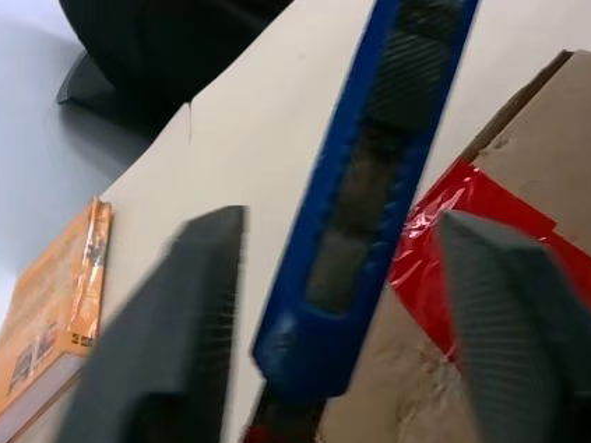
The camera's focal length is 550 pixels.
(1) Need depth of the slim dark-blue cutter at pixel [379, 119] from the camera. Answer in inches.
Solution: Somewhere near 3.5 in.
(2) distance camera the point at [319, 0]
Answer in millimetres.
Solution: It's about 615 mm away.
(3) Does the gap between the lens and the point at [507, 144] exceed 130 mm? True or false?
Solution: True
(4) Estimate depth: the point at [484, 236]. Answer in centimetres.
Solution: Close to 9.4 cm.
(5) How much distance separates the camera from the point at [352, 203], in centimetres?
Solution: Around 8.6 cm.
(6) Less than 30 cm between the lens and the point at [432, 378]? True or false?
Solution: True
